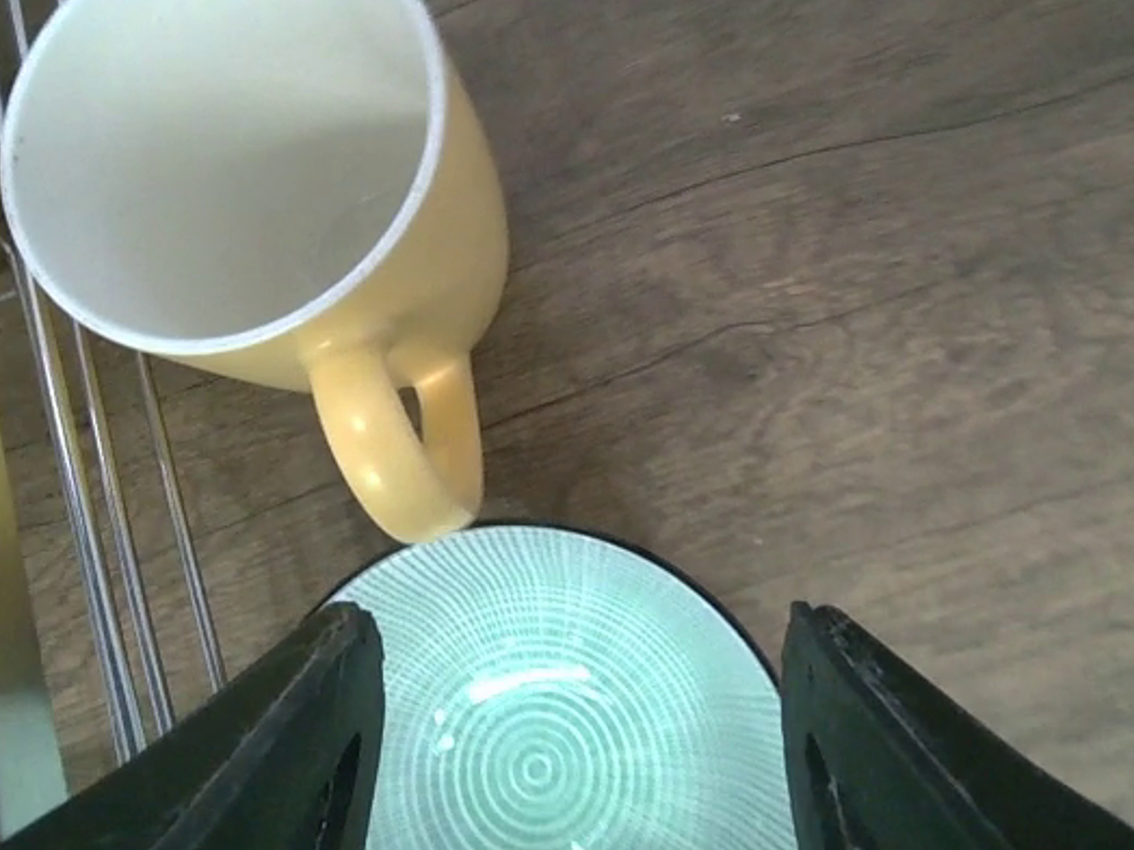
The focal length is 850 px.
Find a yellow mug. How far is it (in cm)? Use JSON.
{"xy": [254, 191], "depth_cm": 21.1}
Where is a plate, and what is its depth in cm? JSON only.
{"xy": [585, 714], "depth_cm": 19.3}
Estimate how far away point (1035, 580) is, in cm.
20.8
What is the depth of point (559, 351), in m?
0.233
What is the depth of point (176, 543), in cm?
23.5
